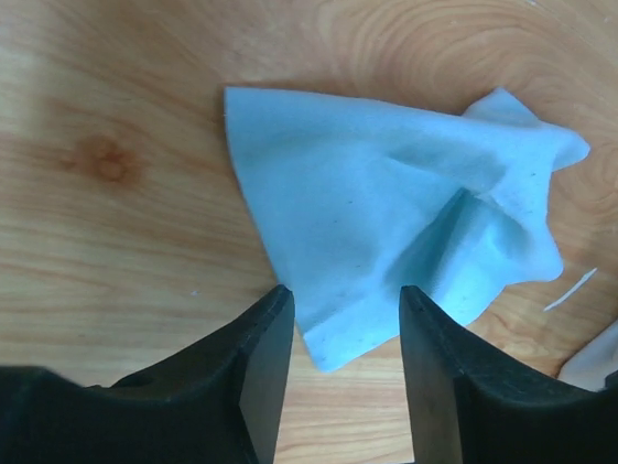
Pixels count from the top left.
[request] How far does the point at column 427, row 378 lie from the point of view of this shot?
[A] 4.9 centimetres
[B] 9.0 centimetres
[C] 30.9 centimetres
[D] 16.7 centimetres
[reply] B
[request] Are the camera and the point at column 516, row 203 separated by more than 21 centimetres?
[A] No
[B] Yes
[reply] A
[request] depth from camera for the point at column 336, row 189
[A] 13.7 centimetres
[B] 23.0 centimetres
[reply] A
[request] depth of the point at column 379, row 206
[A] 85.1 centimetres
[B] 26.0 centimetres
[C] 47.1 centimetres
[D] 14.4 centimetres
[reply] D
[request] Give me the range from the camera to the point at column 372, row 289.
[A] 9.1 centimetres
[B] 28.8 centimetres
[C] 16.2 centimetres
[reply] C
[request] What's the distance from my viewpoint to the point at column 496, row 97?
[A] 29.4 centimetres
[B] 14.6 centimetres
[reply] B
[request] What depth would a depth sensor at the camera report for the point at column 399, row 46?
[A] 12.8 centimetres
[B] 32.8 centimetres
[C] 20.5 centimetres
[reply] A
